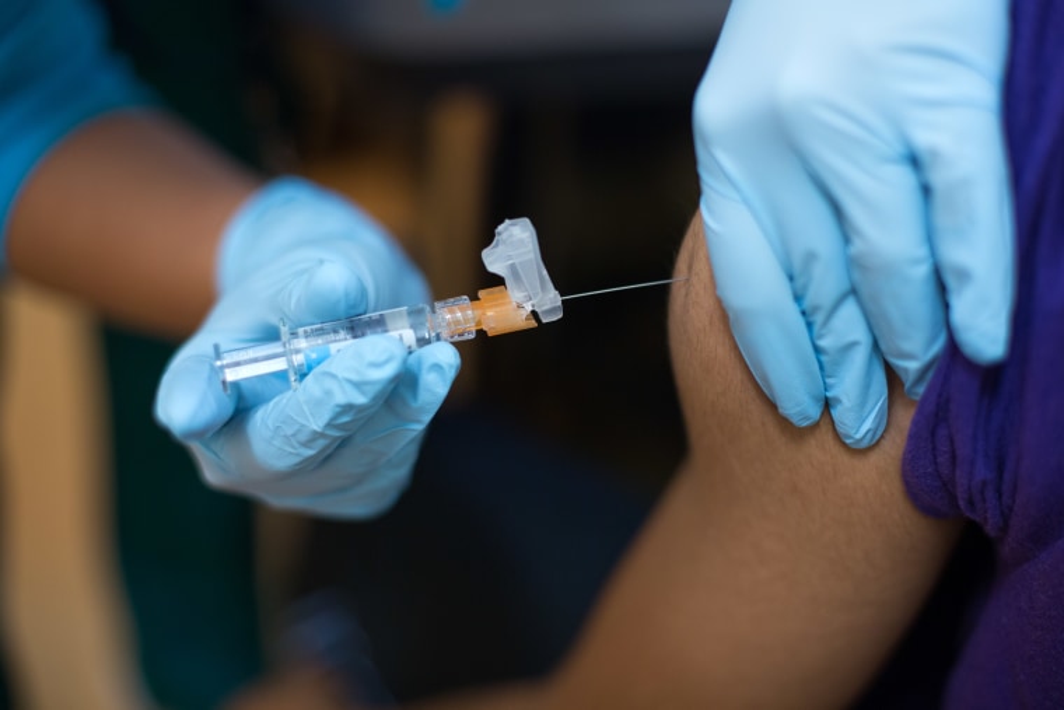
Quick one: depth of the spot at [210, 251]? About 16.8 inches
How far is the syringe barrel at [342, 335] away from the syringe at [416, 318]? About 0.7 inches
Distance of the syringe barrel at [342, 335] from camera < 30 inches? Yes
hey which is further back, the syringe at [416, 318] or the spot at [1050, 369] The syringe at [416, 318]
